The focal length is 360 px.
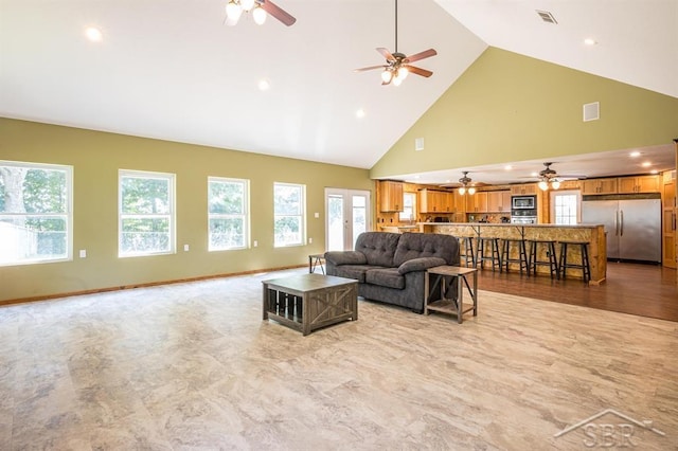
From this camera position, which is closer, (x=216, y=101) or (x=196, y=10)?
(x=196, y=10)

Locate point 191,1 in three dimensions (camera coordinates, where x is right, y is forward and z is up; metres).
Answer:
(-1.65, 3.99, 2.50)

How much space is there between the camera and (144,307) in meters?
4.84

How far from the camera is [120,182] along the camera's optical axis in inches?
239

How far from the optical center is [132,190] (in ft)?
20.6

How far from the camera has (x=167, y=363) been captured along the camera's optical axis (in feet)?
9.82

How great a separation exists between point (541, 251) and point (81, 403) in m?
7.59

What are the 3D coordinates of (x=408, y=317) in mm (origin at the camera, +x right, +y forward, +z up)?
(829, 4273, -1095)

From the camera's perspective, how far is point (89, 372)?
112 inches

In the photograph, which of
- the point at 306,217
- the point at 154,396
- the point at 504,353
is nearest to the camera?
the point at 154,396

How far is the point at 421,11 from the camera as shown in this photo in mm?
5172

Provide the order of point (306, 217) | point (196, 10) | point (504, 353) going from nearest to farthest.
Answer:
point (504, 353) < point (196, 10) < point (306, 217)

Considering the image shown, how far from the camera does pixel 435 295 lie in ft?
14.9

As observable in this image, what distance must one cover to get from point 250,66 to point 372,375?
4577mm

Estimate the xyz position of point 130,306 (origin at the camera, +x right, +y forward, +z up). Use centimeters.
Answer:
(-285, 490, -111)

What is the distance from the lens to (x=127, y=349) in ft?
10.9

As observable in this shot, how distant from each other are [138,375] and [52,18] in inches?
153

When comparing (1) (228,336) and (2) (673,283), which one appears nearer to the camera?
(1) (228,336)

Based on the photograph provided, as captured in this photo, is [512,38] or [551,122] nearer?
[512,38]

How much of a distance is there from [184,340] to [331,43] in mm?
4432

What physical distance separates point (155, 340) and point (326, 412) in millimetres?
2208

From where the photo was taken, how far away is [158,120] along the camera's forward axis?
591 cm

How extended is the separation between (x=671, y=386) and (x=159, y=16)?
5.86 metres
